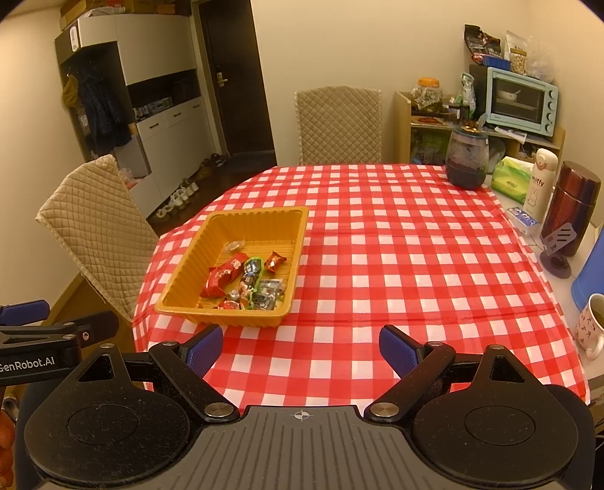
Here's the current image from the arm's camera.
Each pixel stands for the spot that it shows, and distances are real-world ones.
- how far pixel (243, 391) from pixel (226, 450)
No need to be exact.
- Roughly 33 centimeters.
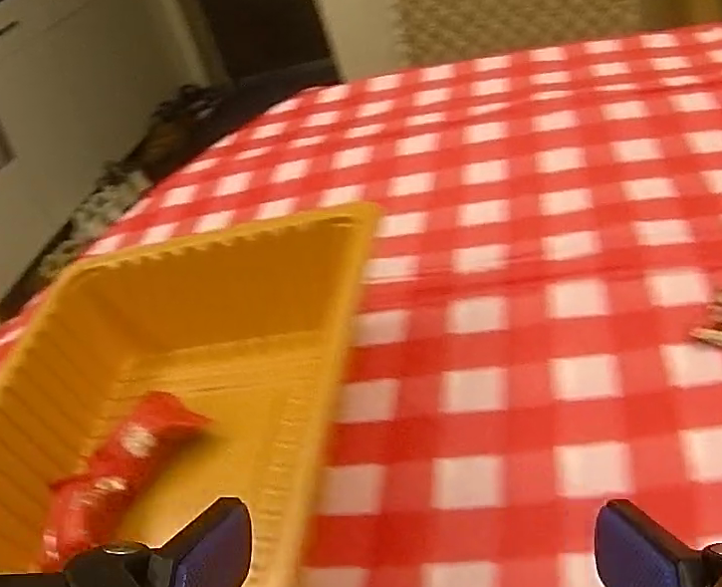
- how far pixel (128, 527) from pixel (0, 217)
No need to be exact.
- Roughly 214 centimeters.
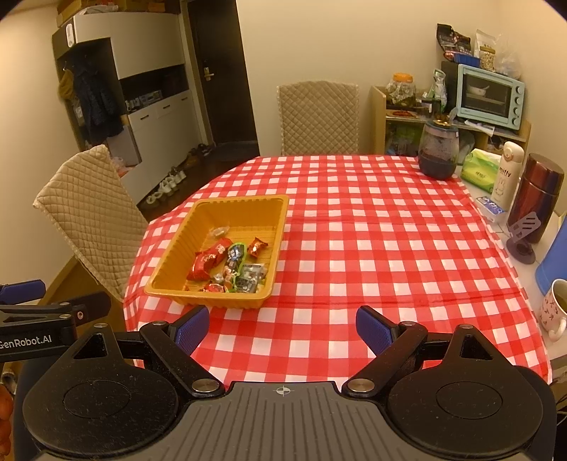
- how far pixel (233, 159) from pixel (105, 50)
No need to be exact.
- Roughly 193 centimeters.
